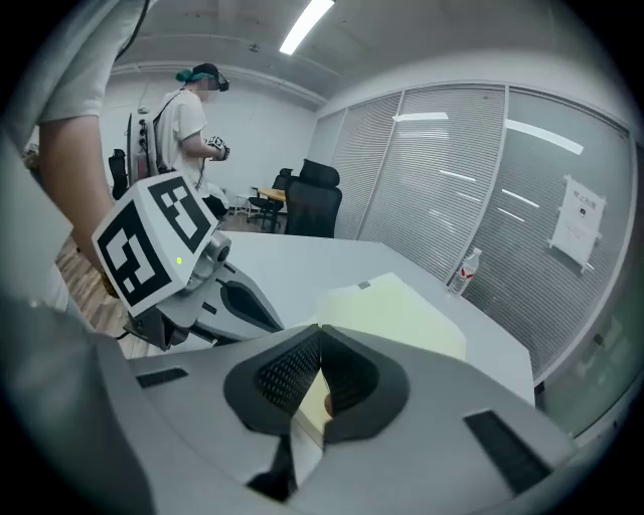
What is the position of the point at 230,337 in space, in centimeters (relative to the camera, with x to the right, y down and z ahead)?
(-7.9, 7.0, 10.7)

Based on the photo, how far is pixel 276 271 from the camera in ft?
1.293

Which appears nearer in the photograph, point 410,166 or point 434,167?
point 434,167

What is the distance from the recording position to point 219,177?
254.6cm

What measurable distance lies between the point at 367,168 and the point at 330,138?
1252 millimetres

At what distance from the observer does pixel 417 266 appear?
2.481 feet

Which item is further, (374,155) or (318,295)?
(374,155)

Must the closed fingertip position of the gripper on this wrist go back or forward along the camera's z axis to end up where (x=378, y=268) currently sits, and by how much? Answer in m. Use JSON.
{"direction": "forward", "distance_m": 0.489}

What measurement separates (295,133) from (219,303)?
374.0 cm

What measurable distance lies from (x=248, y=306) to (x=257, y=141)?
3599 millimetres

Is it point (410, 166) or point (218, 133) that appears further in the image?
point (218, 133)

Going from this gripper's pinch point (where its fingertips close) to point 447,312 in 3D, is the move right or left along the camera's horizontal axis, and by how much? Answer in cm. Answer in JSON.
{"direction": "right", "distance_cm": 43.5}

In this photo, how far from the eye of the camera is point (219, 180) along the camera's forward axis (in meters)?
2.574

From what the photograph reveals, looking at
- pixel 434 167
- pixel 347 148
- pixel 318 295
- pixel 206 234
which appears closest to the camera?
pixel 206 234

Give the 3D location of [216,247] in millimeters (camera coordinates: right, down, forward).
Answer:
(-94, -6, 117)

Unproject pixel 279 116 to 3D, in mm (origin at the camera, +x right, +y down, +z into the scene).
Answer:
(-932, -2891, 2443)

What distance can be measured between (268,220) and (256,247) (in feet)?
9.214

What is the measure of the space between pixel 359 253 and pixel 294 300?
0.429m

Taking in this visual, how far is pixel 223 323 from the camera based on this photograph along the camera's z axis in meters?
0.108

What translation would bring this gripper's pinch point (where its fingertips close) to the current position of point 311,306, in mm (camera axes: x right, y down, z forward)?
(-20, 59, 211)

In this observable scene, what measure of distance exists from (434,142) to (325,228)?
1.255 meters

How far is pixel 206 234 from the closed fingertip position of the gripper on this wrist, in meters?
0.116

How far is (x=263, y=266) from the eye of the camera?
1.303 feet

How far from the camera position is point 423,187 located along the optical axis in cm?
112.6

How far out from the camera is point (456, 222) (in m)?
0.918

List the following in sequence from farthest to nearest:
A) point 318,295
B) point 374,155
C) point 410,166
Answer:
point 374,155 → point 410,166 → point 318,295

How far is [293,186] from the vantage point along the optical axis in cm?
97.4
